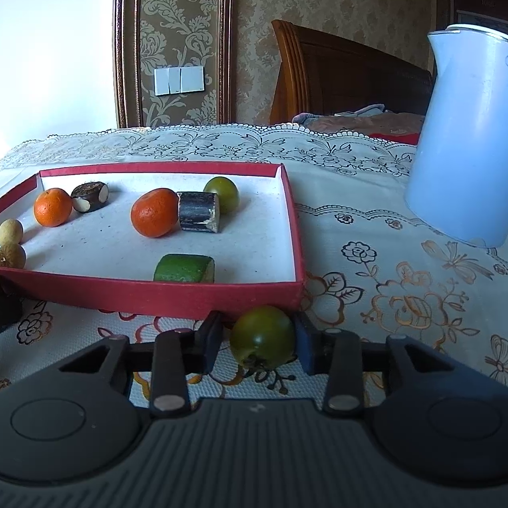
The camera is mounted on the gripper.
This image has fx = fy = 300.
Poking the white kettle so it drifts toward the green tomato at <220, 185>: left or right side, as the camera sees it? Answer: right
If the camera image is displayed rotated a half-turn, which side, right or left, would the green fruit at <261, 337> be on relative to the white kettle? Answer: right
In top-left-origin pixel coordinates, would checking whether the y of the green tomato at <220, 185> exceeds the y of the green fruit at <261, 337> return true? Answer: no
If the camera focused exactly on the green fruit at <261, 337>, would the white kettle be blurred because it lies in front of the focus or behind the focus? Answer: behind the focus
